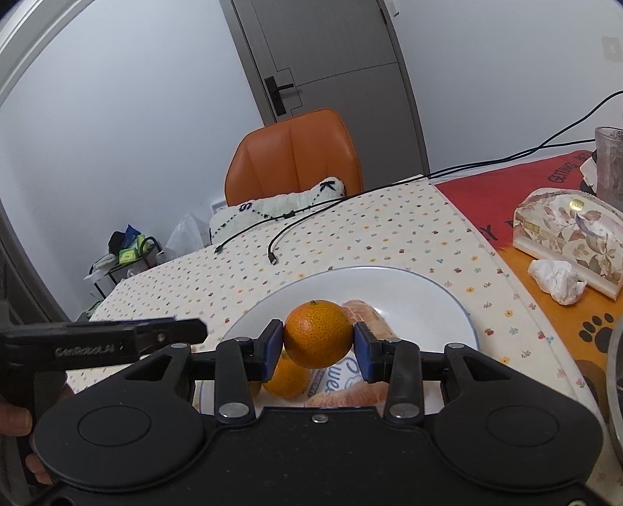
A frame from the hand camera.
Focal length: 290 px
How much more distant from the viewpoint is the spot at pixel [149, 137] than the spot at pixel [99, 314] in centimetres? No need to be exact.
102cm behind.
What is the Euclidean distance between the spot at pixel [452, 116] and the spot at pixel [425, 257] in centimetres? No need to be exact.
It's about 115cm.
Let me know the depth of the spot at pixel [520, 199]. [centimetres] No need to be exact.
35cm.
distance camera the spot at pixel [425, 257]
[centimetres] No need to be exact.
Looks like 31cm.
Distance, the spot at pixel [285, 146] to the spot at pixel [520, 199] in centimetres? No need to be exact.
Looks like 73cm.
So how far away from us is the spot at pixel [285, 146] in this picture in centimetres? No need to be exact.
The depth is 89cm.
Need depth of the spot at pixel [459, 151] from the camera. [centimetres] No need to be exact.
Depth: 121cm.
